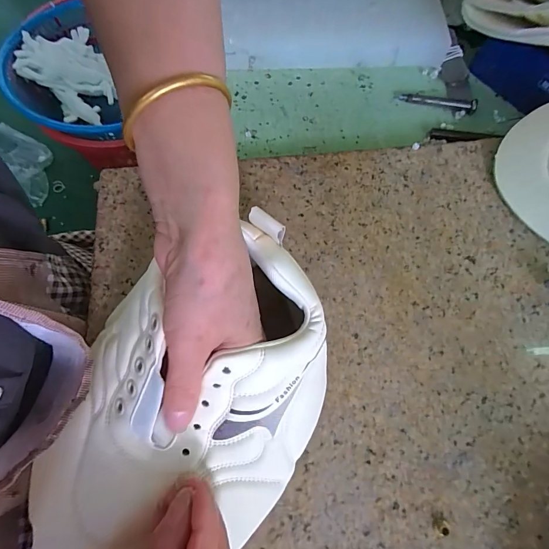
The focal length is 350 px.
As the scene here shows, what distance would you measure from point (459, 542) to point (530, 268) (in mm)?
205

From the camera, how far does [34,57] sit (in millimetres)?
947

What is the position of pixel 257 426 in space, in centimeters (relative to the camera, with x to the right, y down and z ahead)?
(-1.0, 9.0, 20.9)

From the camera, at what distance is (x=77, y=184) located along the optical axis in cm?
117.2

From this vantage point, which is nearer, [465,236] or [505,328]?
[505,328]

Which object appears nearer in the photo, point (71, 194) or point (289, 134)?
point (289, 134)

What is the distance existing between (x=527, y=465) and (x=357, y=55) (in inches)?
15.64

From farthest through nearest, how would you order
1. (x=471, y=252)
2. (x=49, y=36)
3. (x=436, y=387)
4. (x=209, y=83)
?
(x=49, y=36) > (x=471, y=252) > (x=436, y=387) > (x=209, y=83)

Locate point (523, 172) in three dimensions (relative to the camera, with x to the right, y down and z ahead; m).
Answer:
(0.211, -0.086, 0.299)

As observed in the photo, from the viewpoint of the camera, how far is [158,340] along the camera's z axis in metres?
0.192

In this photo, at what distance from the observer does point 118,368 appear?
21.9 cm

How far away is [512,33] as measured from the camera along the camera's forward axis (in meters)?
0.294

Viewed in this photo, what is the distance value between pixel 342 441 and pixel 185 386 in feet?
0.393

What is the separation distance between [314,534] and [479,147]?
340mm

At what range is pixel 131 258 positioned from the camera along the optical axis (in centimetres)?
28.7

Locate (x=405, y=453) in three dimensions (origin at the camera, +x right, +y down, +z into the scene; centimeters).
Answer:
(8.8, 12.0, 23.6)

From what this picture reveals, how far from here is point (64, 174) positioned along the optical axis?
3.791ft

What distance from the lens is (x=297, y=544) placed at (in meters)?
0.218

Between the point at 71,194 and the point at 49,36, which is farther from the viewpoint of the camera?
the point at 71,194

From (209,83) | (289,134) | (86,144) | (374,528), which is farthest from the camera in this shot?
(86,144)

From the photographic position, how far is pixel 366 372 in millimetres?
256

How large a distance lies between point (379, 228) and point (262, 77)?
0.712ft

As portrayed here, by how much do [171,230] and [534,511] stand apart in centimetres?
28.1
